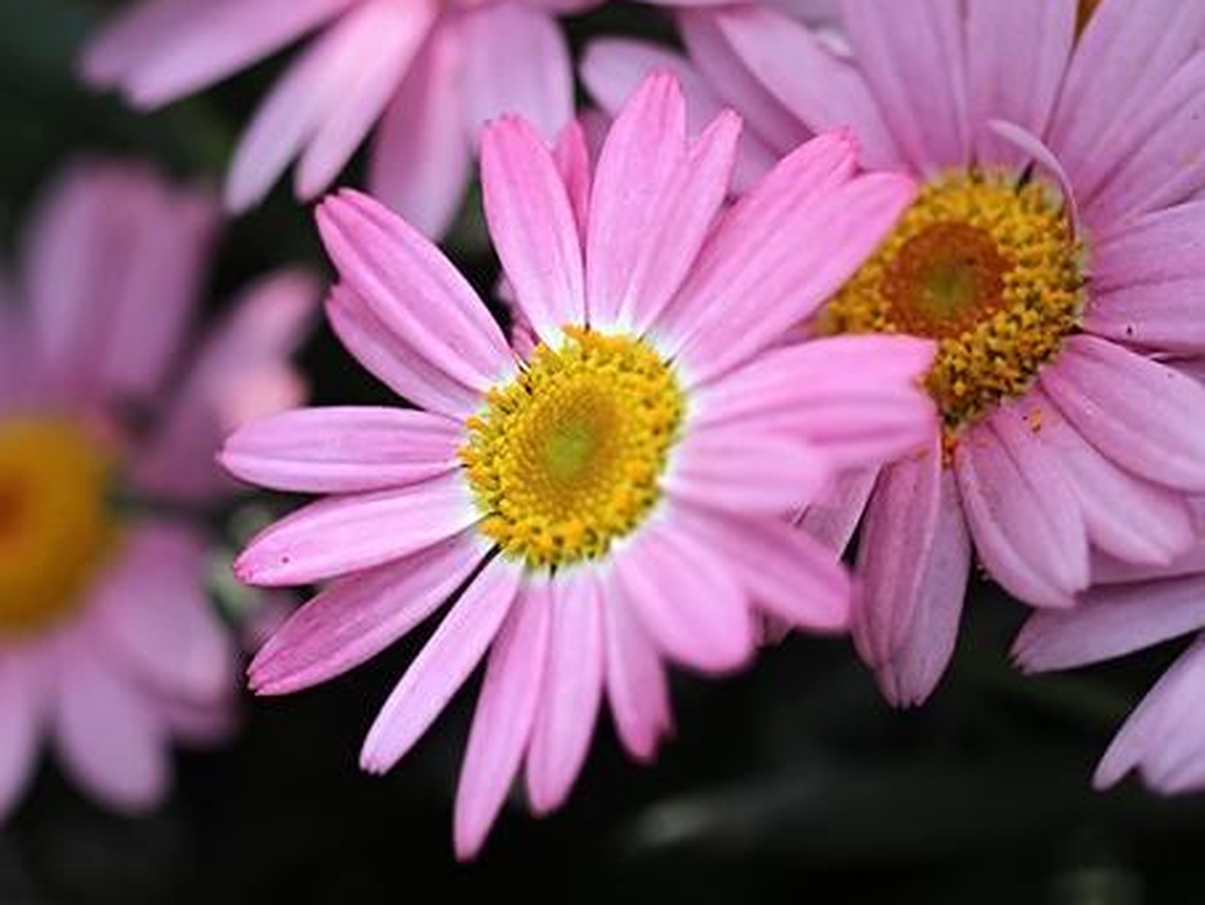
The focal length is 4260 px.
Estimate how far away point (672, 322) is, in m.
0.267
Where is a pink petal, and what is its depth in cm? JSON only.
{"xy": [1023, 1], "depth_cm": 27.7}
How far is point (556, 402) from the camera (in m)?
0.273
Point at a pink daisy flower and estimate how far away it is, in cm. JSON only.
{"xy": [579, 439], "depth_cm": 27.0}
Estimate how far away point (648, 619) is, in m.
0.252
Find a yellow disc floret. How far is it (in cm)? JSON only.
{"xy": [972, 287], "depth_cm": 27.6}
